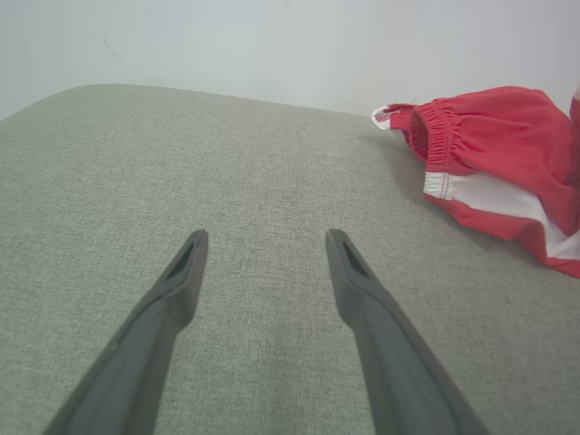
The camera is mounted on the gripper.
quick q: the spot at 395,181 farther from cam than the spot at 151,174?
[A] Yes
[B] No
[A] Yes
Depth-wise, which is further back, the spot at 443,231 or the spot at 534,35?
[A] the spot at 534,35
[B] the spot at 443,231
[A] the spot at 534,35
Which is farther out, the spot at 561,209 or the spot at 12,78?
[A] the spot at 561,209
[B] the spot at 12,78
[B] the spot at 12,78
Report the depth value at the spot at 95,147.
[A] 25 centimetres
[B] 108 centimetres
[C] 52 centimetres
[A] 25 centimetres
